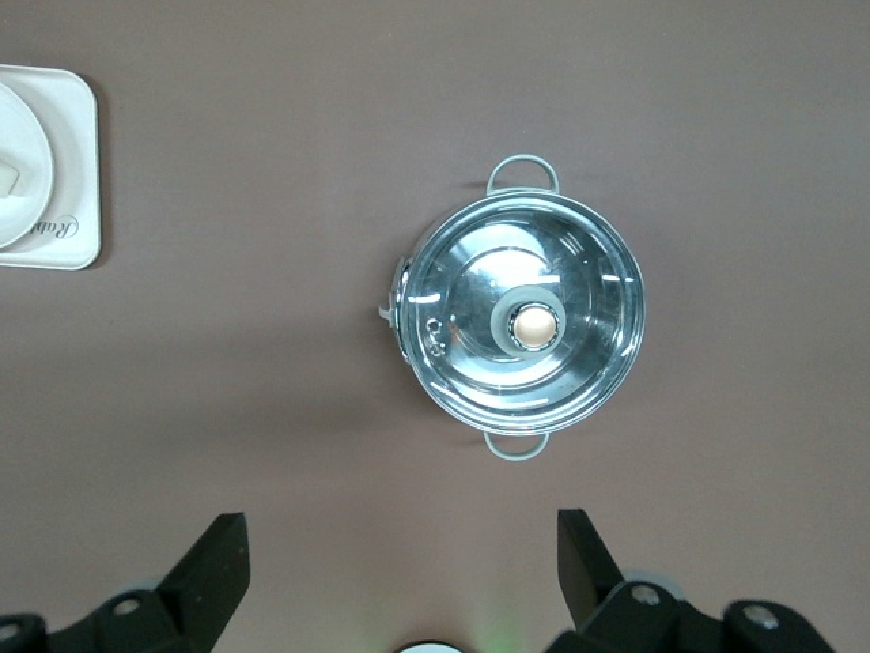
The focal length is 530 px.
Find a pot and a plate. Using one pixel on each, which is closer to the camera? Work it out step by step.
Pot: at (514, 313), depth ≈ 47.2 cm
Plate: at (25, 150), depth ≈ 59.3 cm
Comparison: 47.2 < 59.3
Closer: pot
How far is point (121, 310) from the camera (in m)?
0.63
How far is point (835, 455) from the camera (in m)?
0.69
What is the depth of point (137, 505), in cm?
66.8
